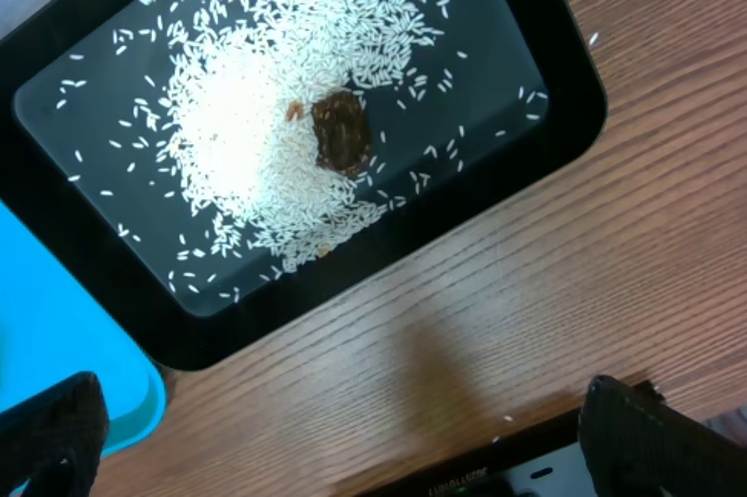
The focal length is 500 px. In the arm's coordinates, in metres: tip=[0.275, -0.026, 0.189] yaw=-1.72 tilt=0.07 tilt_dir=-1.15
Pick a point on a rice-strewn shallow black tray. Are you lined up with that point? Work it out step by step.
Rice-strewn shallow black tray: pixel (29, 143)
Going straight down, the gripper lands at: (322, 156)
Gap right in the image ≈ -0.156 m
Gap up in the image ≈ 0.004 m
Image right, in the arm's axes = (cos(yaw), sin(yaw)) = (cos(-1.72), sin(-1.72)) = (-0.149, -0.989)
Image up, in the arm's axes = (-sin(yaw), cos(yaw)) = (0.989, -0.149)
Move = gap right × image right + gap up × image up = -0.156 × (-0.149, -0.989) + 0.004 × (0.989, -0.149) = (0.027, 0.154) m
New position = tip + move = (0.275, -0.026) + (0.027, 0.154) = (0.302, 0.128) m
Length of the move = √(0.027² + 0.154²) = 0.156 m
Lined up (within 0.02 m)? 0.156 ≥ 0.02, so no
